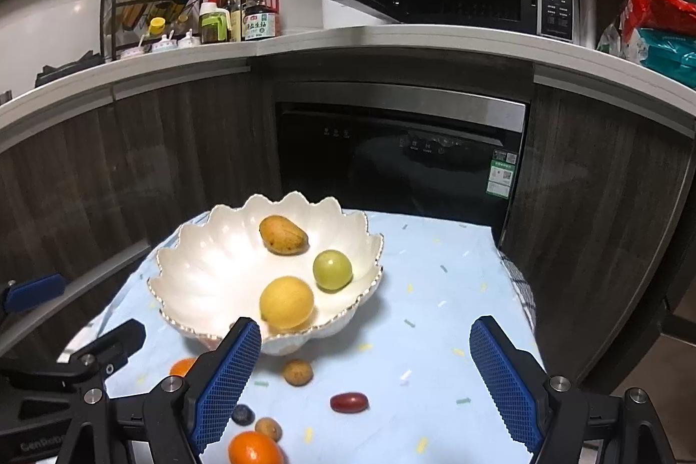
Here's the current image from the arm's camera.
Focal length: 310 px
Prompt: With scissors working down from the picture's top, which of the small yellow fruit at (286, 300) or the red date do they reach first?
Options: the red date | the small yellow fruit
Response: the small yellow fruit

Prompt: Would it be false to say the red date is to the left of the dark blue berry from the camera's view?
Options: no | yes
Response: yes

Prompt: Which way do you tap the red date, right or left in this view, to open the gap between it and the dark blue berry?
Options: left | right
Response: right

